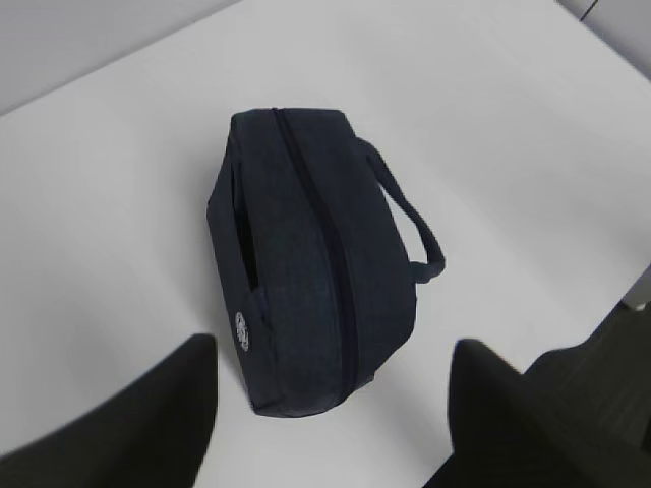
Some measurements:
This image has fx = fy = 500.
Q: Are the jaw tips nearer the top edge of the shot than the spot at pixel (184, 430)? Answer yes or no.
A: yes
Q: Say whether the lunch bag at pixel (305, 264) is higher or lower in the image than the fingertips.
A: higher
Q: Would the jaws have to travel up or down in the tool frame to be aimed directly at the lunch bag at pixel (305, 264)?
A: down
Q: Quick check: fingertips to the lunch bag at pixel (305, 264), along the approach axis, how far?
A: 184 millimeters
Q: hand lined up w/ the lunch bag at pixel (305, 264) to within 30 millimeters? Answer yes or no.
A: no
